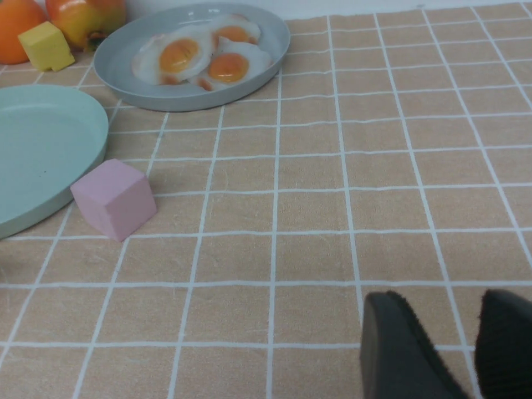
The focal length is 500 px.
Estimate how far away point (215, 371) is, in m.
0.253
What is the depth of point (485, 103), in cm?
39.0
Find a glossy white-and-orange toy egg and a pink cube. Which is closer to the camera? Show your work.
Glossy white-and-orange toy egg: at (172, 59), depth ≈ 46.8 cm
Pink cube: at (113, 194), depth ≈ 30.8 cm
Comparison: 30.8 < 46.8
Answer: pink cube
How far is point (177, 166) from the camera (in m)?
0.381
